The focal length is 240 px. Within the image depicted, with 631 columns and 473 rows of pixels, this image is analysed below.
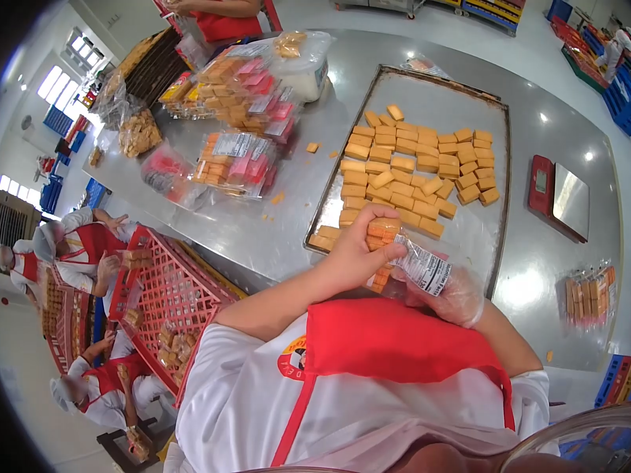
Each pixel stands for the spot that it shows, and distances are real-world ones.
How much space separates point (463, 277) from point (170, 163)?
53.1cm

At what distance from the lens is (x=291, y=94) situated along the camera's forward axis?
0.419 m

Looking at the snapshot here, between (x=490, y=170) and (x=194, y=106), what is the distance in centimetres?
75.5

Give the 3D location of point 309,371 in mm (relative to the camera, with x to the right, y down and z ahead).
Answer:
(-9, 123, 196)

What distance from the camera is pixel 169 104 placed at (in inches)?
22.89

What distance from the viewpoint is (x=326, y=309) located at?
0.900 ft

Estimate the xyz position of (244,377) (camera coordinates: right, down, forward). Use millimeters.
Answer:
(-71, 131, 193)

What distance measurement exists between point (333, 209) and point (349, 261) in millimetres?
140

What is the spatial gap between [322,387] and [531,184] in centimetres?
54.5

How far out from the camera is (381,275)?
0.301 metres

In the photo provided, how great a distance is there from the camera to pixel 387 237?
26.8cm

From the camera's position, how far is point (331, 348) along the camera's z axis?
8.76 inches

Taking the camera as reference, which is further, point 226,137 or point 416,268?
point 226,137

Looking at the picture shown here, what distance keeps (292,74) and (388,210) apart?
0.348 m

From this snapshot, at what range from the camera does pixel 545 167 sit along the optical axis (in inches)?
13.07

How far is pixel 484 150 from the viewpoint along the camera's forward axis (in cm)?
35.1

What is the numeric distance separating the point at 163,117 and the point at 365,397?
96.5cm

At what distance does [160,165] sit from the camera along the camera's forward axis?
404mm

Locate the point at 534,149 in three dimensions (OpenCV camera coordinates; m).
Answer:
(1.867, -0.784, 1.340)
